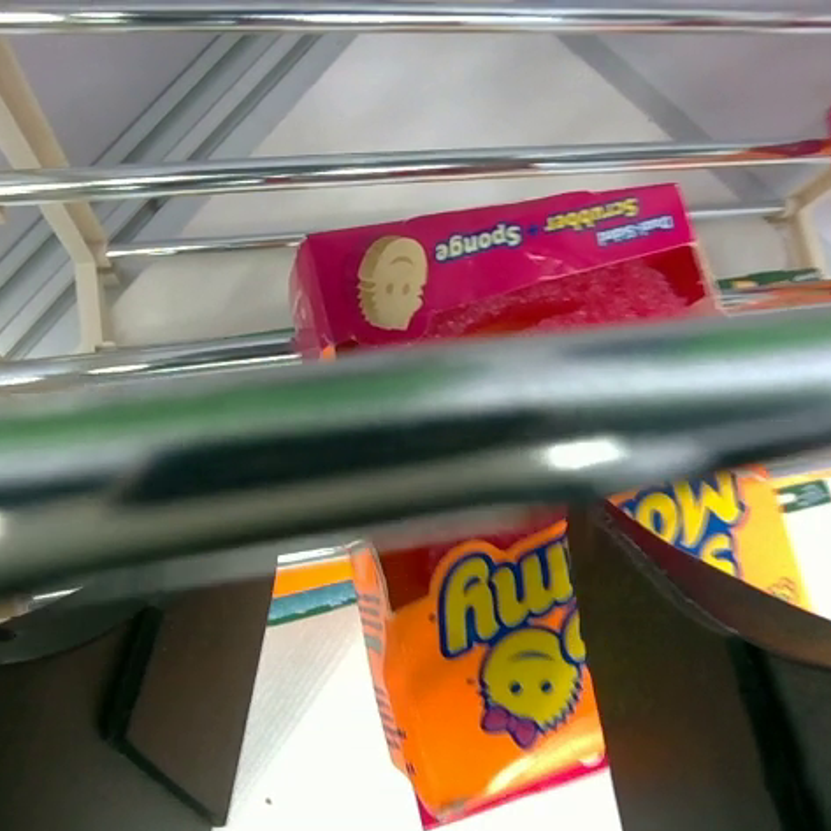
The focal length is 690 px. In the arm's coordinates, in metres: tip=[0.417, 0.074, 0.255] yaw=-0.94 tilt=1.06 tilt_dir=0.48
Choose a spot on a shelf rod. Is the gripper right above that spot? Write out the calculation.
Shelf rod: pixel (772, 209)
Going straight down, the gripper lands at: (318, 528)
Gap right in the image ≈ 0.293 m
Gap up in the image ≈ 0.208 m
Image right, in the arm's axes = (cos(yaw), sin(yaw)) = (cos(-0.94), sin(-0.94)) = (0.590, -0.808)
Image up, in the arm's axes = (-sin(yaw), cos(yaw)) = (0.808, 0.590)
Move = gap right × image right + gap up × image up = 0.293 × (0.590, -0.808) + 0.208 × (0.808, 0.590) = (0.341, -0.114) m
Goal = tip + move = (0.417, 0.074) + (0.341, -0.114) = (0.758, -0.040) m
Length of the move = √(0.341² + (-0.114)²) = 0.360 m
Lined up (within 0.02 m)? 0.360 ≥ 0.02, so no
